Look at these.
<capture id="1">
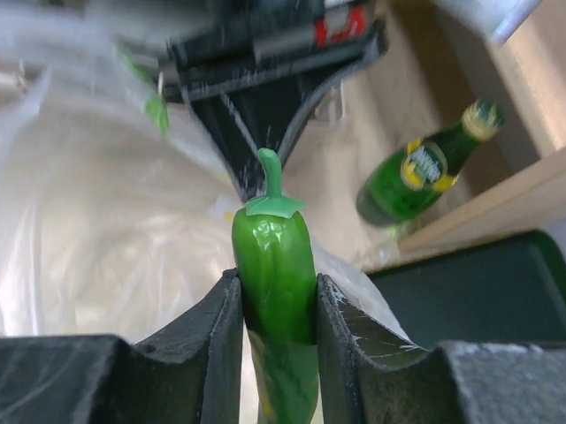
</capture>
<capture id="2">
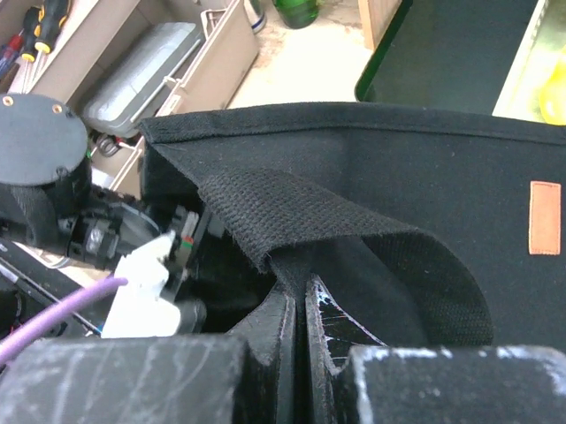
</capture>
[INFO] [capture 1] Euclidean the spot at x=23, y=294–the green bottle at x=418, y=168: 36.7 cm
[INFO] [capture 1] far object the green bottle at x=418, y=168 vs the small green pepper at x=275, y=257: the green bottle
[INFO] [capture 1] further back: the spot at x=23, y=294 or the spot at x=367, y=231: the spot at x=367, y=231
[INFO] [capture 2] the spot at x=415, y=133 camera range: 27.2 cm
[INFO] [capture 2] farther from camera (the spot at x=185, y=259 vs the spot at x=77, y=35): the spot at x=77, y=35
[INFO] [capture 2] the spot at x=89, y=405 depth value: 3.1 cm
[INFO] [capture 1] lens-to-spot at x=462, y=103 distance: 55.7 cm
